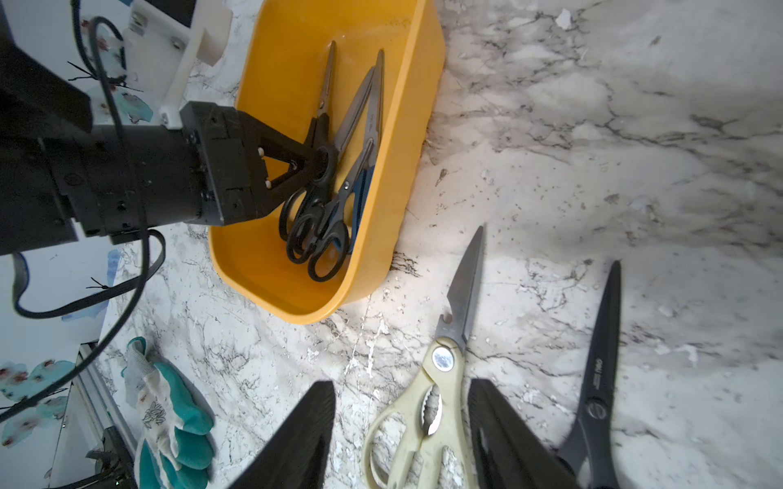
Input: Does reaching the cream shears at [443, 360] mean moving the hand left or right?
Output: right
Input: Does reaching the storage box at [254, 254] mean moving the hand left or right?
Output: left
Input: Does reaching the all-black scissors at [602, 360] mean moving the hand left or right?
Output: right
Input: From this vantage point, how far off is the all-black scissors at [602, 360]?
Output: about 15 cm
Input: What is the distance between the camera and the storage box at [254, 254]?
Output: about 23 cm
Input: Determine the axial distance between the fingertips and the cream shears at [443, 360].
Output: about 7 cm
